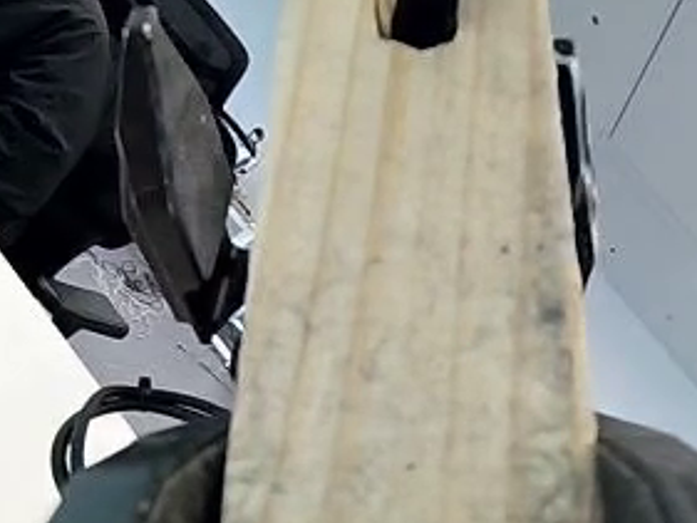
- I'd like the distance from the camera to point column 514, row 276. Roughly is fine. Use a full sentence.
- In this image, the depth of point column 514, row 276 is roughly 9 centimetres.
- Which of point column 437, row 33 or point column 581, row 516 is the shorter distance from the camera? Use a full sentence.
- Of point column 437, row 33 and point column 581, row 516, nearest the camera position is point column 581, row 516.
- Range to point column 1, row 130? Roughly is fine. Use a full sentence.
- Point column 1, row 130 has a depth from the camera of 105 centimetres.
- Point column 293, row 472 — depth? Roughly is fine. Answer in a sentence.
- The distance between the camera and point column 293, row 472 comes out to 8 centimetres.
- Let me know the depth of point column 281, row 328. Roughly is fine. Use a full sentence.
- From the viewpoint of this photo, point column 281, row 328 is 9 centimetres away.
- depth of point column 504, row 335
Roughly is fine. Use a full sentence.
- In camera coordinates, point column 504, row 335 has a depth of 9 centimetres.
